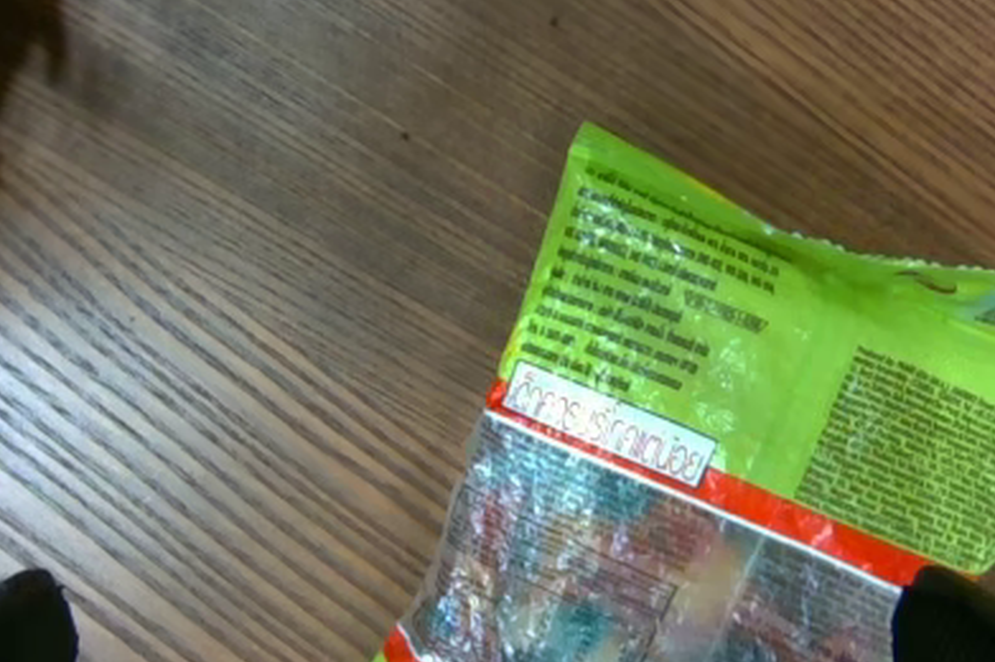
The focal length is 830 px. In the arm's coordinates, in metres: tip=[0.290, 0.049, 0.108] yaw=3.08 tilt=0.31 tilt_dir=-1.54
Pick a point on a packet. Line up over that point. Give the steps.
Packet: pixel (787, 413)
Going straight down, the gripper lands at: (500, 397)
Error right in the image ~ 0.066 m
Error up in the image ~ 0.000 m
Image right, in the arm's axes = (cos(yaw), sin(yaw)) = (cos(3.08), sin(3.08)) = (-0.998, 0.062)
Image up, in the arm's axes = (-sin(yaw), cos(yaw)) = (-0.062, -0.998)
Move = error right * image right + error up * image up = 0.066 * (-0.998, 0.062) + 0.000 * (-0.062, -0.998) = (-0.066, 0.004) m
Goal = tip + move = (0.290, 0.049) + (-0.066, 0.004) = (0.224, 0.053) m
Distance to move = sqrt((-0.066)**2 + 0.004**2) = 0.066 m
Lined up already (within 0.02 m)? 0.066 >= 0.02, so no
